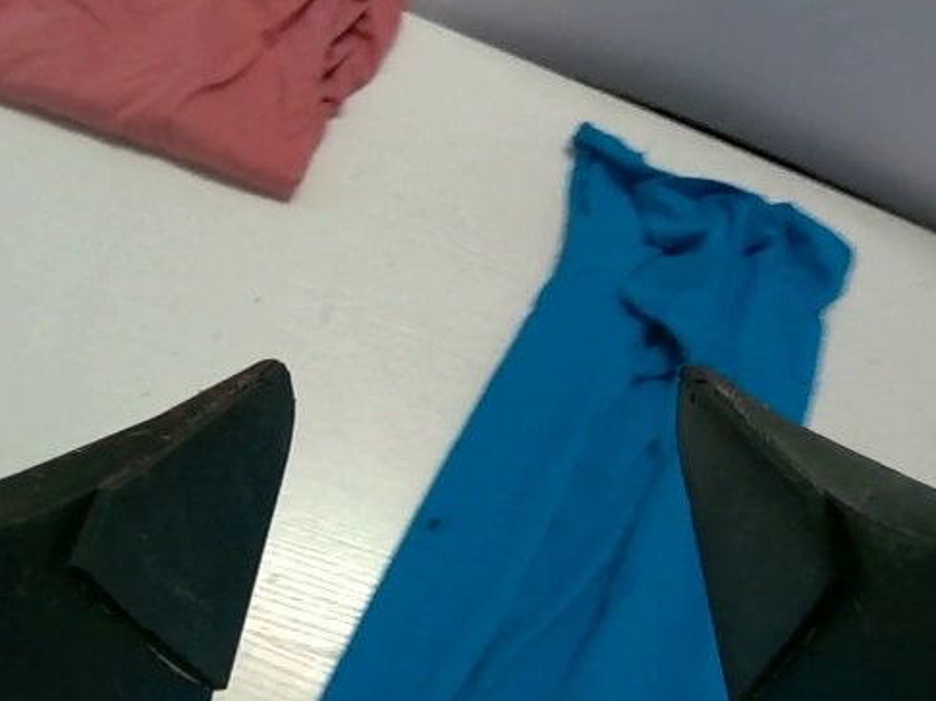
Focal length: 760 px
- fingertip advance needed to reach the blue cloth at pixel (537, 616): 4.0 centimeters.
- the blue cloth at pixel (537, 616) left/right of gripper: Right.
